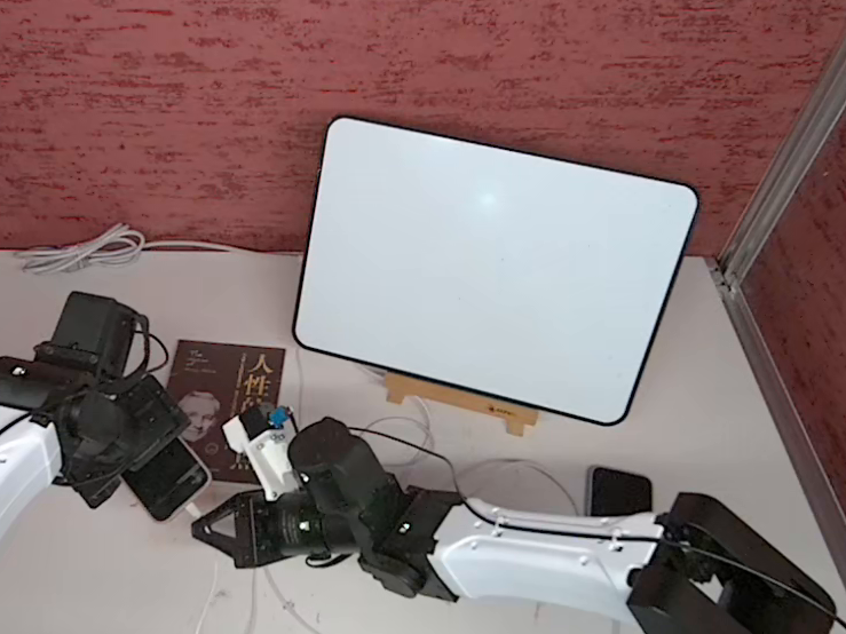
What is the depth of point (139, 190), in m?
1.174
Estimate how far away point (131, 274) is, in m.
1.230
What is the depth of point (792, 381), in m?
1.141
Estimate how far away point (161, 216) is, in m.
1.212
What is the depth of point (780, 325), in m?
1.177
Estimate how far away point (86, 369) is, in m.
0.643
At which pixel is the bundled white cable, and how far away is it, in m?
(113, 245), 1.218 m
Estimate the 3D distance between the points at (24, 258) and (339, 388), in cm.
50.0
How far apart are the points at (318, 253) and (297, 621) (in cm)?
42.7
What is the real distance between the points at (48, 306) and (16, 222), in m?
0.138
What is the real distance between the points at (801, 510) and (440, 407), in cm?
44.3
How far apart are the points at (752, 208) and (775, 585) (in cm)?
83.3
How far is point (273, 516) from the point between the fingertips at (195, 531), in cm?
11.2
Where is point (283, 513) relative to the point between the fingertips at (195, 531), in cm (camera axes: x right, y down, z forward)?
8.9, -3.4, -7.4
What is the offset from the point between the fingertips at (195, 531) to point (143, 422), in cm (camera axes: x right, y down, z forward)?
-3.8, -11.5, -6.8
